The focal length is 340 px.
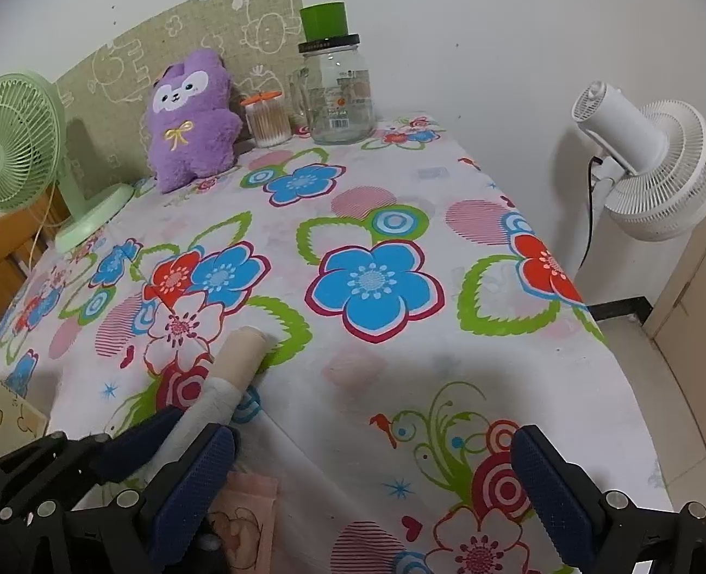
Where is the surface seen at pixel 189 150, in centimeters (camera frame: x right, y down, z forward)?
(-21.0, -18.3, 37.3)

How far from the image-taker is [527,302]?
0.173 m

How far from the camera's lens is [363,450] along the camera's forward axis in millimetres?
129

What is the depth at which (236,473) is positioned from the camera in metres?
0.123

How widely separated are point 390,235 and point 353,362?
107 millimetres

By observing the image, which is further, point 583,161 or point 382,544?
point 583,161

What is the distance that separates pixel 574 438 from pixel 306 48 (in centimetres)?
43.3

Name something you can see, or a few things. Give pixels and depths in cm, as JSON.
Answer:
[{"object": "pink packet", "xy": [244, 553], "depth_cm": 9.4}]

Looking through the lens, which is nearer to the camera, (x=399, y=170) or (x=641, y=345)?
(x=399, y=170)

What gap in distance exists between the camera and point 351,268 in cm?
21.4

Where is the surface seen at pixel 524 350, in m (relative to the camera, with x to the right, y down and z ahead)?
(0.087, 0.030, 0.151)

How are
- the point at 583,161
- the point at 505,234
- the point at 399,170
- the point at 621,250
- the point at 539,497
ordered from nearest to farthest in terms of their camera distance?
the point at 539,497
the point at 505,234
the point at 399,170
the point at 583,161
the point at 621,250

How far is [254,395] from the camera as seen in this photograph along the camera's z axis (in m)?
0.156

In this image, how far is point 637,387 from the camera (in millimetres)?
762

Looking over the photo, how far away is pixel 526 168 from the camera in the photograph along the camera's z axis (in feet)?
1.884

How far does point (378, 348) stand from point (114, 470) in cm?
13.9

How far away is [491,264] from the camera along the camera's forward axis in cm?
19.9

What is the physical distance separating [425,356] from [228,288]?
141 mm
